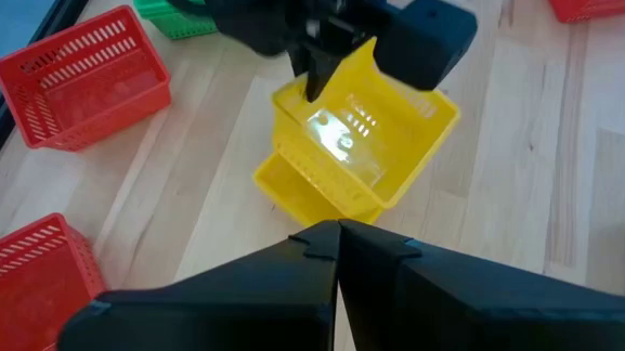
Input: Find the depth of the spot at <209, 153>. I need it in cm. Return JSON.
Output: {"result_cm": 40.1}
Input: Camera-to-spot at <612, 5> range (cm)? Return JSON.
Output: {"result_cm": 47.2}
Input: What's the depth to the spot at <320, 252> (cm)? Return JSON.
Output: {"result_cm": 6.6}
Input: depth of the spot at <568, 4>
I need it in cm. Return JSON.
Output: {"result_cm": 46.8}
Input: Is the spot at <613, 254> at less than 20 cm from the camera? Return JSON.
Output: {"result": false}
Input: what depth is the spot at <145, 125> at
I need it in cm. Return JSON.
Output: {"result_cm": 40.6}
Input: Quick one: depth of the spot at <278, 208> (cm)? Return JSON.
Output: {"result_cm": 38.7}
